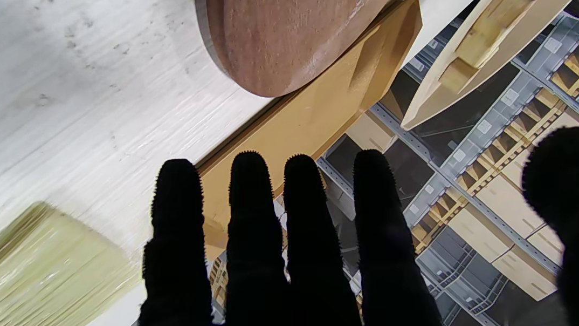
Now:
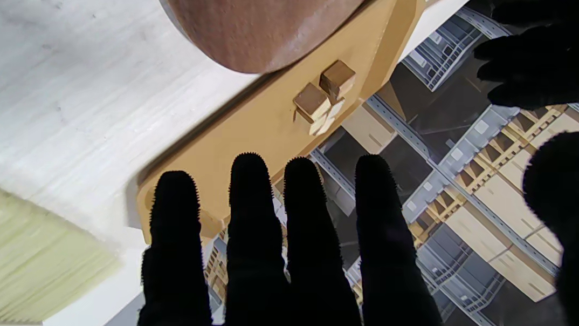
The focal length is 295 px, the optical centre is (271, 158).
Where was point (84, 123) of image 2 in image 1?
[131, 148]
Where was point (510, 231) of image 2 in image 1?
[512, 231]
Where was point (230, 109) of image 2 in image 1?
[250, 128]
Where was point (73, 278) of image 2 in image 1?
[103, 291]
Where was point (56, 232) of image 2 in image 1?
[96, 248]
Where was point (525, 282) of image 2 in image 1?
[527, 282]
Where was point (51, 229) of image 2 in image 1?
[93, 245]
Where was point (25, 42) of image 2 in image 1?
[96, 83]
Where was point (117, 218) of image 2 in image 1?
[146, 233]
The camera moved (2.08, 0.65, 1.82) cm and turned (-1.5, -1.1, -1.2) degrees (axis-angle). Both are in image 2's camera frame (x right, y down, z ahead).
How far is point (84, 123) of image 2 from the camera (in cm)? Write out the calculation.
In image 1: (131, 148)
Lens distortion: small
Corrected for the turn = (131, 148) rotated by (1.5, 1.1, 1.2) degrees = (138, 138)
Shift in x = 138 - 84 = 54 px
Pixels from centre = 138 - 271 = -133 px
Depth = (focal length * move right - pixels from centre * move ahead) / shift = (295 * 2.08 - (-133) * 1.82) / 54 = (613.6 - (-242.06)) / 54 = 855.66 / 54 = 15.8 cm
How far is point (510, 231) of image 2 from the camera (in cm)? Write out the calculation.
In image 1: (512, 231)
Lens distortion: small
Corrected for the turn = (512, 231) rotated by (1.5, 1.1, 1.2) degrees = (518, 229)
Shift in x = 518 - 510 = 8 px, too small to triangulate
Depth ≈ 50.4 cm
